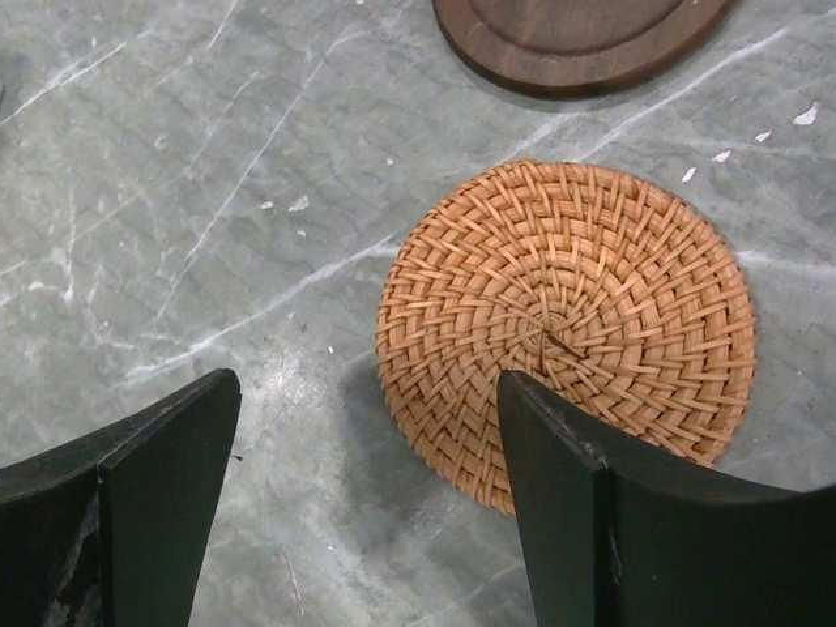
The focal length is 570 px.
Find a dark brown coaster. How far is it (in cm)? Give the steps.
Position in the image: (550, 46)
Edge pixels: (452, 47), (692, 47)
Size in the image = 692 - 452 = 240 px
True size: about 6.6 cm
Distance = focal length * true size / size in the image = 570 * 6.6 / 240 = 15.7 cm
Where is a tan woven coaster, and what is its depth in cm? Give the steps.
Position in the image: (564, 280)
Edge pixels: (379, 368), (744, 282)
Size in the image = sqrt((744 - 379)^2 + (368 - 282)^2) = 375 px
True size: about 9.9 cm
Distance = focal length * true size / size in the image = 570 * 9.9 / 375 = 15.0 cm
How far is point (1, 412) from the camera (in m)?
0.228
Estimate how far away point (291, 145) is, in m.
0.194
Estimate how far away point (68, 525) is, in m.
0.072
